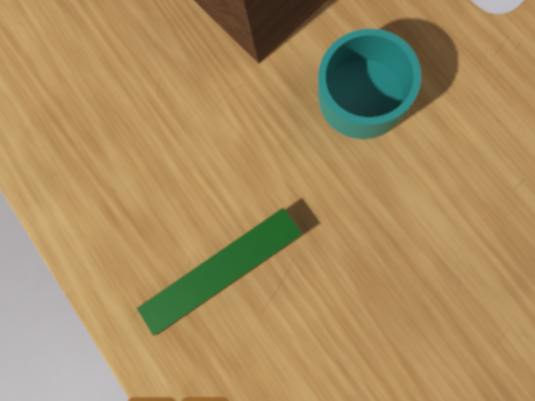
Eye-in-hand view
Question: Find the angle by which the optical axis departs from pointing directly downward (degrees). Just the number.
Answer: 8

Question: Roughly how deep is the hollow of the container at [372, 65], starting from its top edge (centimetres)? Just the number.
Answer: 3.8

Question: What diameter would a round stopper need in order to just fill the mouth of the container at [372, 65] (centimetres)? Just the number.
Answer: 5.1

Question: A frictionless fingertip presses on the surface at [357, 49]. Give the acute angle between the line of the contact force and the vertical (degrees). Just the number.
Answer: 89

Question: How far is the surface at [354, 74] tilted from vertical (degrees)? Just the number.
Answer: 90

